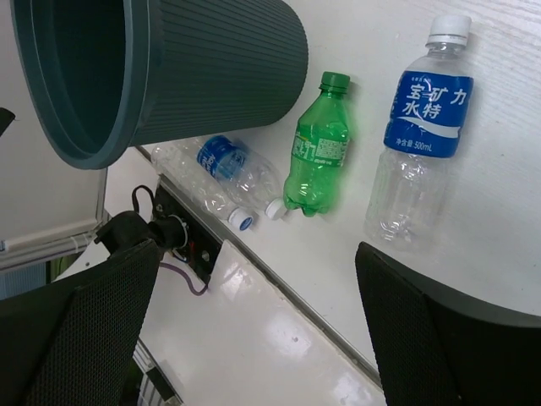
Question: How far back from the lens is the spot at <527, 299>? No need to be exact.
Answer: 31 centimetres

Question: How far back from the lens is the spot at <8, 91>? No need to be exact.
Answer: 58 centimetres

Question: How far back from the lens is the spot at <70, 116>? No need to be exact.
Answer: 35 centimetres

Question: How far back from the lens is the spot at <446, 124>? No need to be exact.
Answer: 28 centimetres

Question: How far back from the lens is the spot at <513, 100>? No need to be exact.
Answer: 29 centimetres

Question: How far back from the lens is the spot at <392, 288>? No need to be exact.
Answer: 10 centimetres

